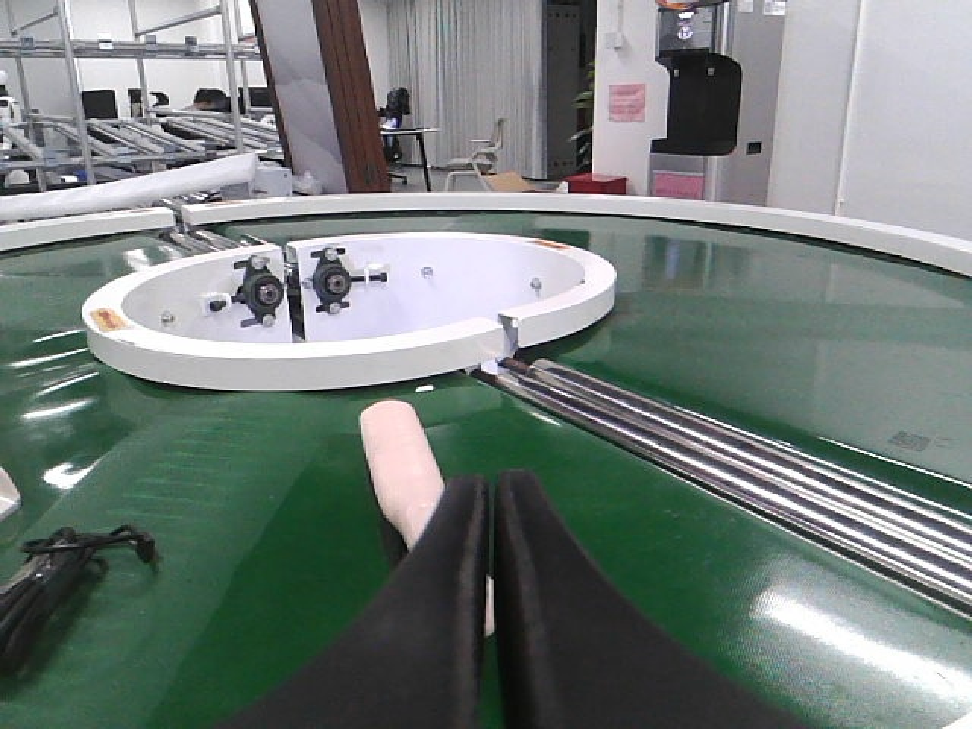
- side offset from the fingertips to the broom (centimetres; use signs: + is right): -5.0
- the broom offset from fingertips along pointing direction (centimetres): 29.7
